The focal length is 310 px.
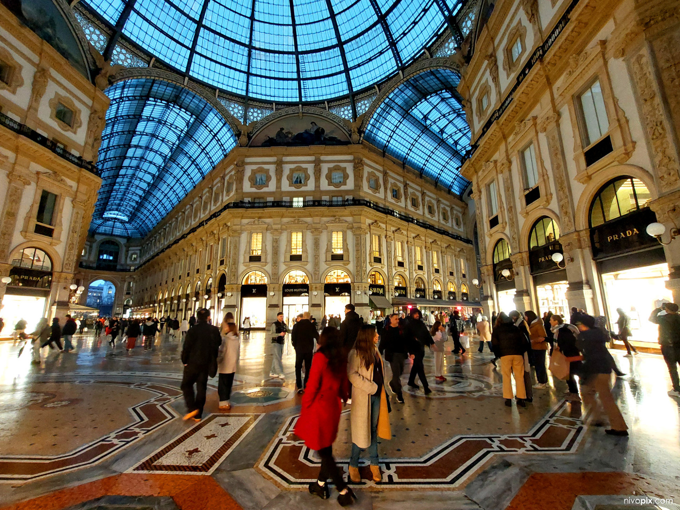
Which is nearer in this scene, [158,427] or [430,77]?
[158,427]

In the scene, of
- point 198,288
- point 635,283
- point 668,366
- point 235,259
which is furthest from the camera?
point 198,288

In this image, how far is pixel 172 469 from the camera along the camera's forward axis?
316 centimetres

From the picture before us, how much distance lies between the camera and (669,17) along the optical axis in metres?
8.46

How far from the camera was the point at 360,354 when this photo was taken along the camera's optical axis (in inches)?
122

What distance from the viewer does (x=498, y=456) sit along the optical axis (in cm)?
342

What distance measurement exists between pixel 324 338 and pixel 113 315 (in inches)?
2926

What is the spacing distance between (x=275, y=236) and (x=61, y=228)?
49.8ft

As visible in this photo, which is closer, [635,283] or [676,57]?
[676,57]

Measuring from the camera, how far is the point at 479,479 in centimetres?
294

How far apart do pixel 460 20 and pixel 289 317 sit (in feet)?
89.2

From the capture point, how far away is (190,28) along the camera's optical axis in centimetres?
2888

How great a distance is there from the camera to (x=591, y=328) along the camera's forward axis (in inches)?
176

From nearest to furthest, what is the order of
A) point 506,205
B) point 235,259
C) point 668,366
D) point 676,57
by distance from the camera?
point 668,366
point 676,57
point 506,205
point 235,259

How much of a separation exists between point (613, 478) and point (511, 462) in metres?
0.84

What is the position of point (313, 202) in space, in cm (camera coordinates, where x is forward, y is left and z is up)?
(2956, 254, 511)

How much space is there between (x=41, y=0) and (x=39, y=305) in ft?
64.9

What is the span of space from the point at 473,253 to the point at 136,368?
42.5 metres

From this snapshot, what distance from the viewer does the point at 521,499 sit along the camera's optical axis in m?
2.62

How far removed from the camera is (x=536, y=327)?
6.38 m

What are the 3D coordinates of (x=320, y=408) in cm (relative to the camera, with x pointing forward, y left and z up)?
(276, 18, -139)

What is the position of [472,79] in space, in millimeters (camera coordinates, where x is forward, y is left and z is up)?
(20125, -8696, 11566)

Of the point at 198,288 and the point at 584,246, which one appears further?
the point at 198,288
